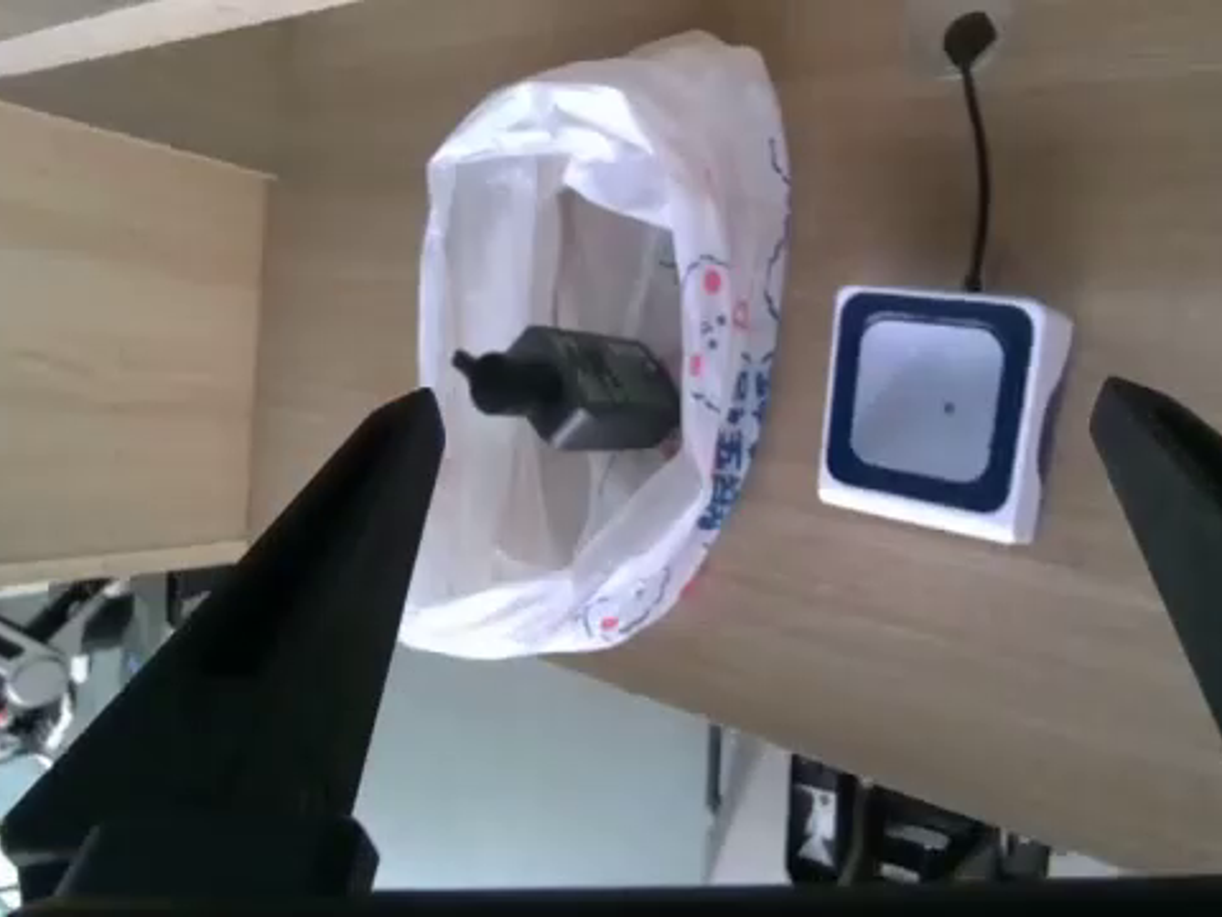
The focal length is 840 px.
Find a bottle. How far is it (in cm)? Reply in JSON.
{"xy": [579, 380], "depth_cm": 43.3}
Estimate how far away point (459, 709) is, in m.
1.60
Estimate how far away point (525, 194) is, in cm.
49.2
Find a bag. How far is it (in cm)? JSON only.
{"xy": [607, 174], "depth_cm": 40.8}
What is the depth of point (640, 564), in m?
0.41
